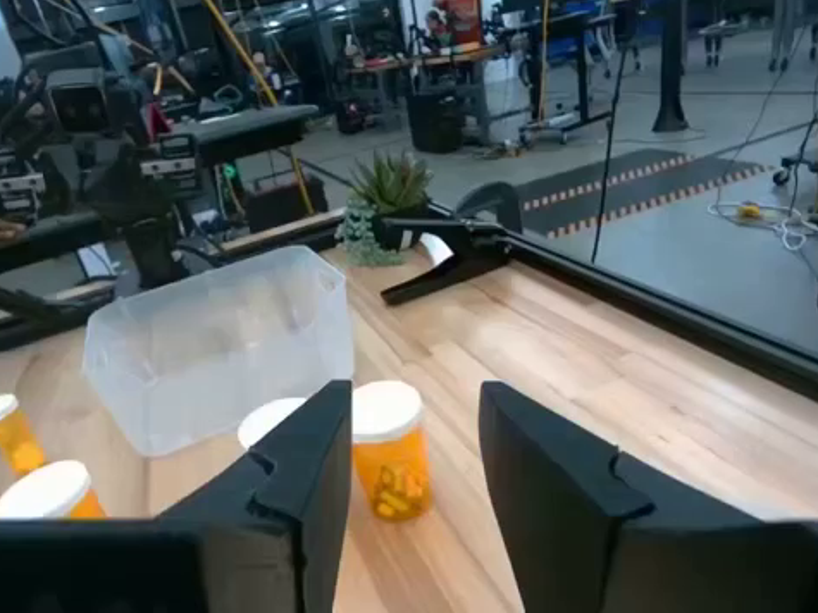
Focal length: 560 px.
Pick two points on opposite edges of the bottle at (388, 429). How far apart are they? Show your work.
True span: about 7.8 cm
Edge pixels: (385, 380), (396, 521)
Span in pixels = sqrt((396 - 385)^2 + (521 - 380)^2) = 141 px
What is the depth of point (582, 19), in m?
3.788
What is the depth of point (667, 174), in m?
3.114
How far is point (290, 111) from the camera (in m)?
1.175
